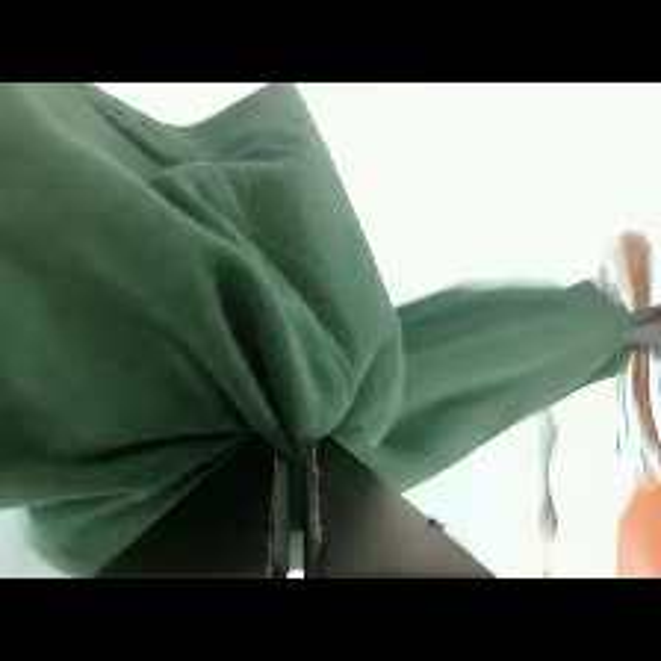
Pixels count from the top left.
Query: Does the spot at [559, 556] appear deeper in the image than the spot at [390, 237]? Answer yes or no.
Result: Yes
Query: Measure the spot at [390, 237] to the spot at [382, 184], straight line. Report lengths in centimeters. Roughly is fine. Say it as you would aloud.
Result: Five centimetres
Query: If you stretched a string from the spot at [361, 193] straight to the spot at [559, 556], how long would it be? Report lengths in centimeters. Roughly is fine. Say it as you would aloud.
Result: Fifty-one centimetres
Query: So how far away from us is the spot at [382, 184] in this picture? Report lengths in centimeters. Roughly is fine. Say it as you would aloud.
Result: Sixty-one centimetres
